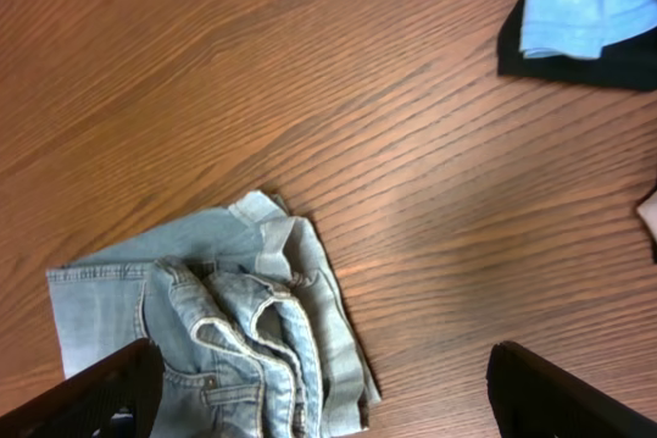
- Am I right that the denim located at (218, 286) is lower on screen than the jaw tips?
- No
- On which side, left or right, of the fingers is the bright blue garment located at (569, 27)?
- Right
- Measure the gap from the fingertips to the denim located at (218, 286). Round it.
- 23 centimetres
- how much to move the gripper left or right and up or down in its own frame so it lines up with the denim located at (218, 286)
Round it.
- Left by 8 centimetres, down by 11 centimetres
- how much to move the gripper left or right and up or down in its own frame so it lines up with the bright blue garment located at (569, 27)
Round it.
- Right by 14 centimetres, up by 8 centimetres
